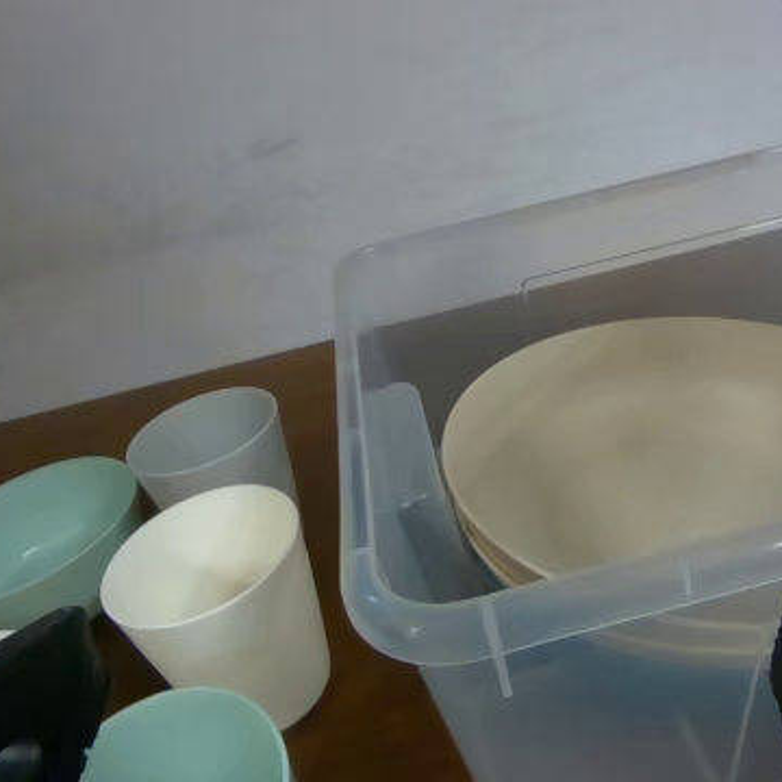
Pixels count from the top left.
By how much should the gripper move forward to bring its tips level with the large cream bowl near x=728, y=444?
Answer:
23.4 centimeters.
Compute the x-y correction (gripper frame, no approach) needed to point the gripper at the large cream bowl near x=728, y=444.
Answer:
Right by 14.1 centimeters; down by 10.6 centimeters.
